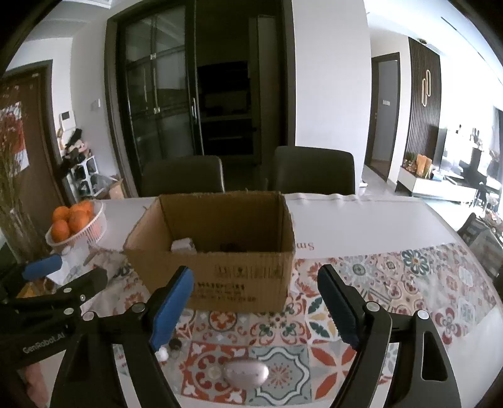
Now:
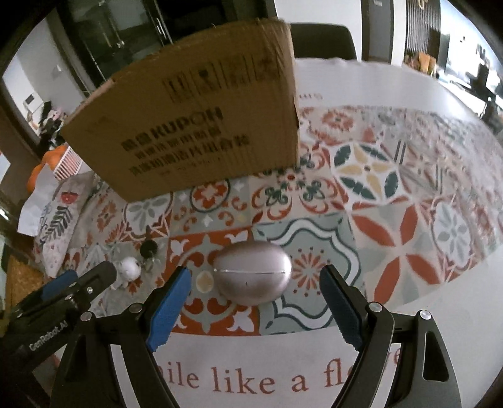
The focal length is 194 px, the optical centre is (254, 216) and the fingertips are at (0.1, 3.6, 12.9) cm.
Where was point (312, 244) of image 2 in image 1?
[282, 361]
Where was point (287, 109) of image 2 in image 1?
[282, 290]
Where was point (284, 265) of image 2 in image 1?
[264, 371]
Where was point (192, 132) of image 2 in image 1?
[223, 290]
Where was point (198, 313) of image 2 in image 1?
[207, 389]
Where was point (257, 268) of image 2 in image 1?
[249, 371]
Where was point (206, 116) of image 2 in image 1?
[234, 286]
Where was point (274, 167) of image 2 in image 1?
[267, 311]
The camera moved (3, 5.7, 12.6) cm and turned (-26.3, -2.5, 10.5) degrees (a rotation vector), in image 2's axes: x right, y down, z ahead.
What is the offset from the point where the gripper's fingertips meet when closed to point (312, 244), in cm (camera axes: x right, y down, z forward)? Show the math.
Same point in image 1: (282, 361)
Lens distortion: too large to triangulate
Depth: about 16.2 cm
Right of the camera: about 5.0 cm
Down from the camera: about 2.4 cm
Offset = (right, down, depth) - fingertips = (5.0, 2.4, 16.2) - (0.1, 3.6, 12.9) = (4.9, -1.2, 3.3) cm
Is that point where the fingertips would close? no
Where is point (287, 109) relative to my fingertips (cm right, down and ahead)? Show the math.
Same point in image 1: (282, 290)
Lens distortion: too large to triangulate
Depth: about 13.6 cm
Right of the camera: about 2.6 cm
Down from the camera: about -8.5 cm
Offset = (right, down, depth) - fingertips = (2.6, -8.5, 13.6) - (0.1, 3.6, 12.9) = (2.5, -12.1, 0.7) cm
Is that point where the fingertips would close? no
